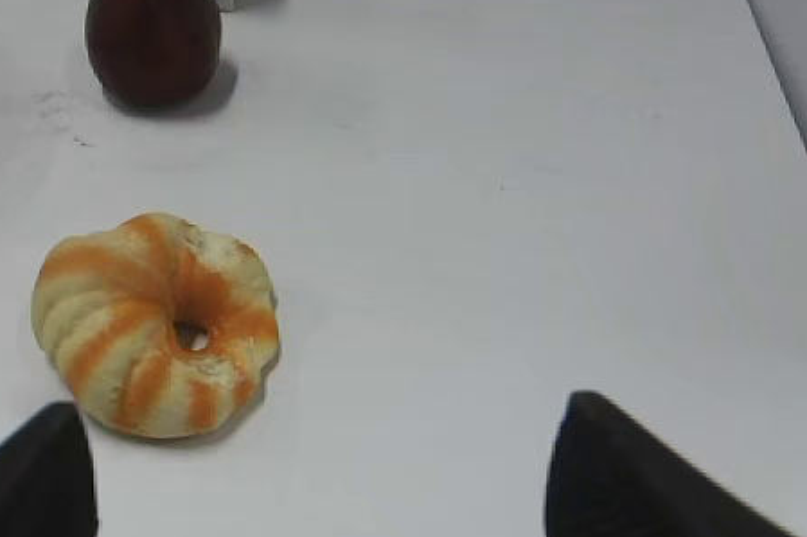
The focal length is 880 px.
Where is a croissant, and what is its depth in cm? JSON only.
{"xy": [157, 349], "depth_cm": 34.6}
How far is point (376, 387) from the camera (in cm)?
38.0
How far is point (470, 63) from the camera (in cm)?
52.2
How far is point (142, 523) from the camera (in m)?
0.335
